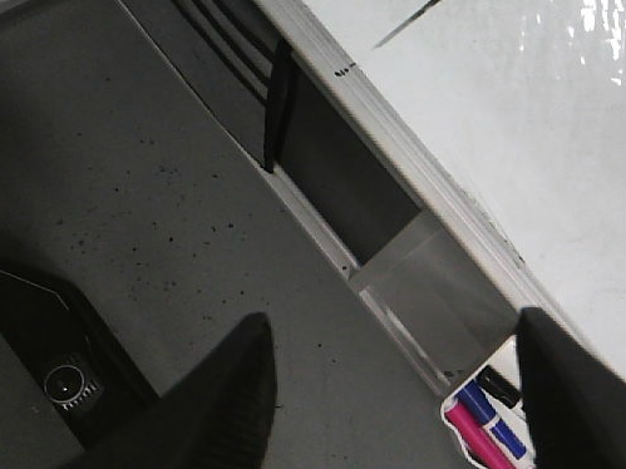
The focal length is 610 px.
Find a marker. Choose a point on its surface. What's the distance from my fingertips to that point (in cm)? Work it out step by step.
Where the fingertips would meet: at (402, 354), depth ~ 11.7 cm
Marker: at (471, 395), depth ~ 43.2 cm
Forward = object depth - fingertip depth = 43.2 - 11.7 = 31.5 cm
Right of the fingertips ~ 5.0 cm
Down from the fingertips ~ 11.4 cm
Total distance = sqrt(forward**2 + right**2 + down**2) = sqrt(31.5**2 + 5.0**2 + 11.4**2) = 33.9 cm
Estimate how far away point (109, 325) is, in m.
1.014
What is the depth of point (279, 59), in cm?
46.5
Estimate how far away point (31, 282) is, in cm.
90.7
